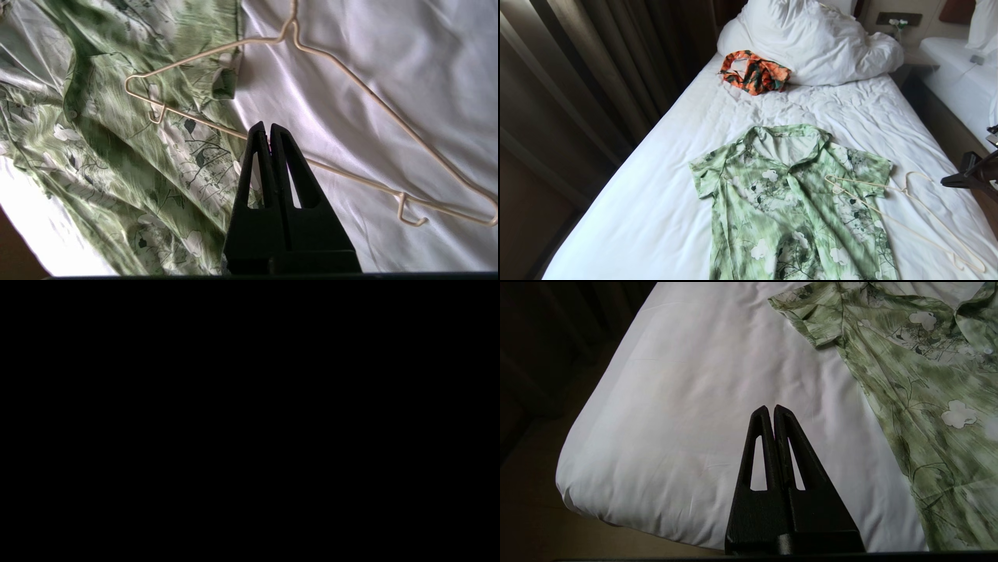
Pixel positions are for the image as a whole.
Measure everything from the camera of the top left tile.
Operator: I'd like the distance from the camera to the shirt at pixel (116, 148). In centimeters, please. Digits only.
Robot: 36.6
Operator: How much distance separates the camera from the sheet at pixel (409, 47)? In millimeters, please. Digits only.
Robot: 189
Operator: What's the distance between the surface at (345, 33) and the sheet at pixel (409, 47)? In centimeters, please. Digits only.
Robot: 4.9
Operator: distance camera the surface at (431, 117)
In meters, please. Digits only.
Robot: 0.199
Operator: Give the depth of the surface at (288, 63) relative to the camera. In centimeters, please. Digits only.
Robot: 22.8
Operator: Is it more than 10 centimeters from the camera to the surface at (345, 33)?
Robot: Yep.
